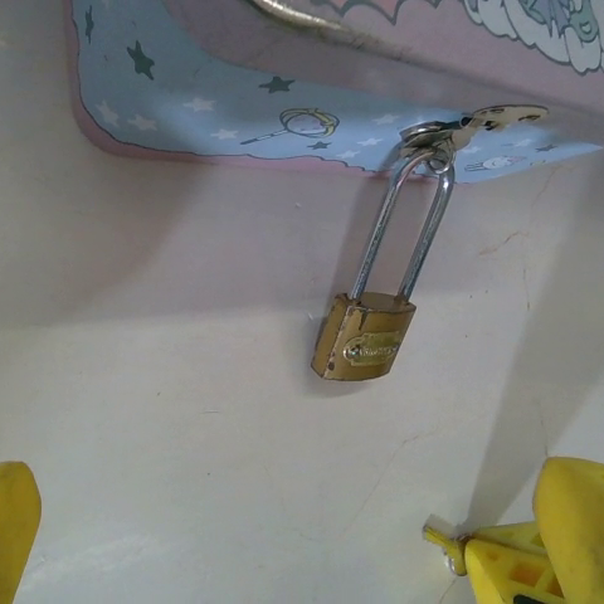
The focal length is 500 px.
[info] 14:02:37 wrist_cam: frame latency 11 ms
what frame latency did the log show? 11 ms
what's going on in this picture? a brass padlock with a long shackle hangs from the latch of a pink and blue decorated box on a pale surface, with yellow gripper parts at the bottom edges.
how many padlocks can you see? there's just one padlock.
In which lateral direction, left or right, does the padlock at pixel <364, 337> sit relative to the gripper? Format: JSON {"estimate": "right"}
